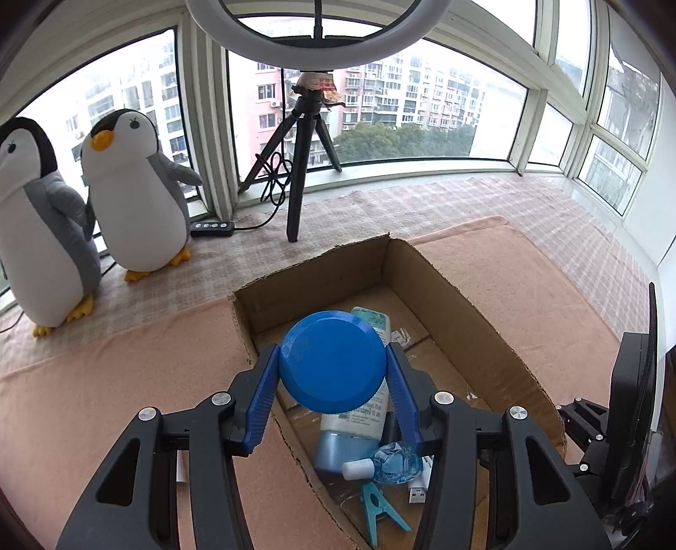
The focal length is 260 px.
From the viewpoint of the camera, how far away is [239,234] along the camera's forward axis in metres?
0.339

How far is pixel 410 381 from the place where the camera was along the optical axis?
85mm

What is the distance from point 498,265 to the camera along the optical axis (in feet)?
1.049

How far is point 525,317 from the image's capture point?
10.15 inches

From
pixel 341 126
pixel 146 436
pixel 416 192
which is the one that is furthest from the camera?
pixel 416 192

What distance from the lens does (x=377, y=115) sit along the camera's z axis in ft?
1.352

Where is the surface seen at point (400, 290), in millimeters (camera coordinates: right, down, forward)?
(68, 10, 259)

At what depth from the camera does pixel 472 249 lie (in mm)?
340

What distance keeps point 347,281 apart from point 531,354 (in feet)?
0.751

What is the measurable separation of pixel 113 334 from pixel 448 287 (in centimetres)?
35.6

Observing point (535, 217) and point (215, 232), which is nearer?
point (215, 232)

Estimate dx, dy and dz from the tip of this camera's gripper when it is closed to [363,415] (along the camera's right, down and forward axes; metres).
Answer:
(0.021, 0.056, 0.027)

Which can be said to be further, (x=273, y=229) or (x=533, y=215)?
(x=533, y=215)

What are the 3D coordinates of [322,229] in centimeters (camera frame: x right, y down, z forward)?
(-1.4, -6.9, 35.2)

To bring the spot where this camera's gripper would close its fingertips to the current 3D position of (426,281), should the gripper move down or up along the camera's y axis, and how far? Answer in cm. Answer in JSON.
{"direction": "up", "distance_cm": 3.4}

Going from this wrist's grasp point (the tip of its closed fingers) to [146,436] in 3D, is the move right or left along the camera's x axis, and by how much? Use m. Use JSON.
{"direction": "left", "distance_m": 0.053}

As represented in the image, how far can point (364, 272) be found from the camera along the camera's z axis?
0.835 ft

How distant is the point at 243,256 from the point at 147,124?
202 millimetres

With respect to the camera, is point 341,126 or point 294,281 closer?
point 294,281

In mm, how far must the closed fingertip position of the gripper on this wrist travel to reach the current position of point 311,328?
23

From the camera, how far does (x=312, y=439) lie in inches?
6.66

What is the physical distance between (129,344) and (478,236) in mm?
496

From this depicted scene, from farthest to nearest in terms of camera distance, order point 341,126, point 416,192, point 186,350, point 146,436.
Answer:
point 416,192 > point 341,126 > point 186,350 > point 146,436

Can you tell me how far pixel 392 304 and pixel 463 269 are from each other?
12.8 cm

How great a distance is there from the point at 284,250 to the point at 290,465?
0.784 feet

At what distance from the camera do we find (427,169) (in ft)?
1.662

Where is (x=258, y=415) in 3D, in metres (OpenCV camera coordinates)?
(-0.025, 0.045, 0.076)
